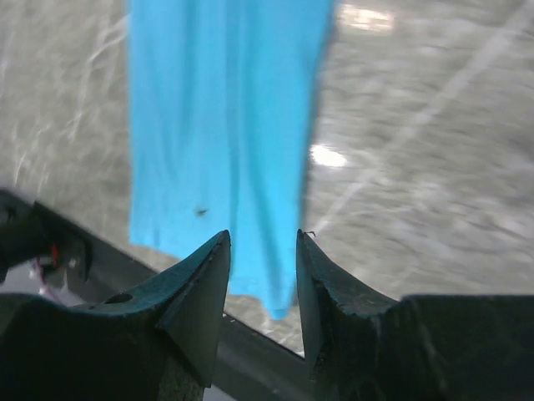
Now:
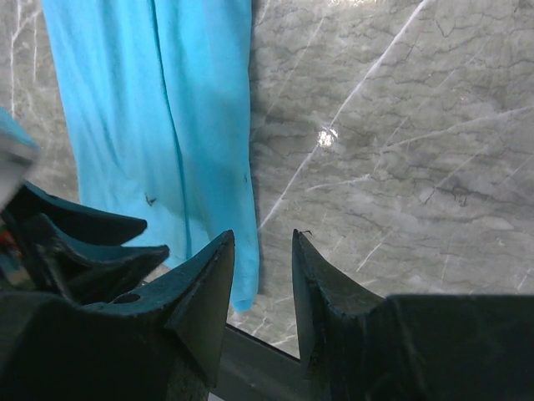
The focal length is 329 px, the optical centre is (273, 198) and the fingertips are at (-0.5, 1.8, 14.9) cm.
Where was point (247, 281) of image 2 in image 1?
[284, 292]
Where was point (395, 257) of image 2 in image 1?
[426, 280]
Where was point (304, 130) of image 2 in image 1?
[355, 163]
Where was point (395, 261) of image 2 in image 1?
[425, 283]
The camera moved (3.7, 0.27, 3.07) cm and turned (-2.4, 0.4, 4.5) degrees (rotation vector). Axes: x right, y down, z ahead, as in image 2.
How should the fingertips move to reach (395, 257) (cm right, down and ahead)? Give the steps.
Match in image 1: (426, 280)
Lens distortion: small
Without the rotation = (426, 280) rotated by (2.4, -0.4, -4.5) degrees = (427, 253)
Disparity in x = 427 − 395 = 32 px
Pixels from centre = 427 − 273 = 154 px
Depth = (focal length × move right − pixels from centre × move ahead) ÷ disparity = (329 × 3.7 − 154 × 3.07) ÷ 32 = (1217.3 − 472.78) ÷ 32 = 744.52 ÷ 32 = 23.3 cm
Right of the camera = (x − centre x) × depth ÷ focal length = (395 − 273) × 23.3 ÷ 329 = 8.6 cm
Down from the camera = (y − centre y) × depth ÷ focal length = (257 − 198) × 23.3 ÷ 329 = 4.2 cm
From the fingertips = (right, down, depth) − fingertips = (8.6, 4.2, 23.3) − (-0.5, 1.8, 14.9) = (9.1, 2.4, 8.4) cm
Between the fingers? no
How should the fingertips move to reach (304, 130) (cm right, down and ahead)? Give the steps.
Match in image 1: (355, 163)
Lens distortion: small
Without the rotation = (355, 163) rotated by (2.4, -0.4, -4.5) degrees = (349, 143)
Disparity in x = 349 − 304 = 45 px
Pixels from centre = 349 − 273 = 76 px
Depth = (focal length × move right − pixels from centre × move ahead) ÷ disparity = (329 × 3.7 − 76 × 3.07) ÷ 45 = (1217.3 − 233.32) ÷ 45 = 983.98 ÷ 45 = 21.9 cm
Right of the camera = (x − centre x) × depth ÷ focal length = (304 − 273) × 21.9 ÷ 329 = 2.1 cm
Down from the camera = (y − centre y) × depth ÷ focal length = (130 − 198) × 21.9 ÷ 329 = -4.5 cm
From the fingertips = (right, down, depth) − fingertips = (2.1, -4.5, 21.9) − (-0.5, 1.8, 14.9) = (2.6, -6.3, 7.0) cm
Between the fingers? no
